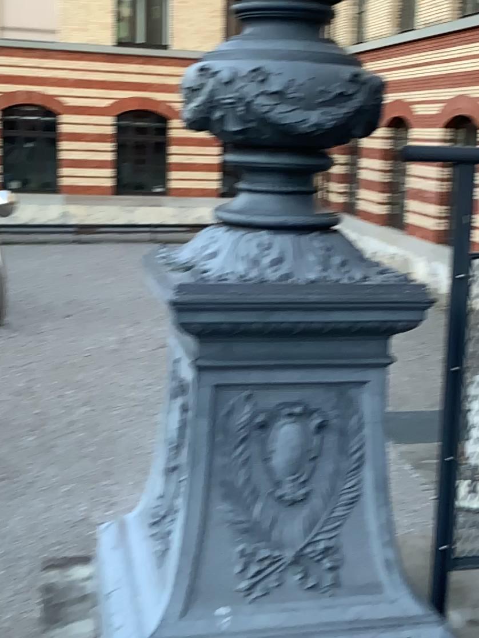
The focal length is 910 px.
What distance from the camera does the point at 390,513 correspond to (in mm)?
1959

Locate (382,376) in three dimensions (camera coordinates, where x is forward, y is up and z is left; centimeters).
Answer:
(171, -11, -27)

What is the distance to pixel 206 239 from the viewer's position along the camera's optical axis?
1.64m

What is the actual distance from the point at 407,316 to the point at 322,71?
45cm

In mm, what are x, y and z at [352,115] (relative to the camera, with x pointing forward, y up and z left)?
(1588, 362, -200)

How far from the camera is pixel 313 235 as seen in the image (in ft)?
5.50

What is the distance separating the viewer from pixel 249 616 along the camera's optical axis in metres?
1.63

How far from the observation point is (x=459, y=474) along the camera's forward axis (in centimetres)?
194

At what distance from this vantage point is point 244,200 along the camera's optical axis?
5.54 feet

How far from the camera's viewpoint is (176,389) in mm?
1678

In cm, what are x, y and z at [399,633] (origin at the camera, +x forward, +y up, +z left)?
(166, -56, -29)

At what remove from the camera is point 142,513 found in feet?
5.73

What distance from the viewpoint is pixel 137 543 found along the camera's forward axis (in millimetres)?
1725
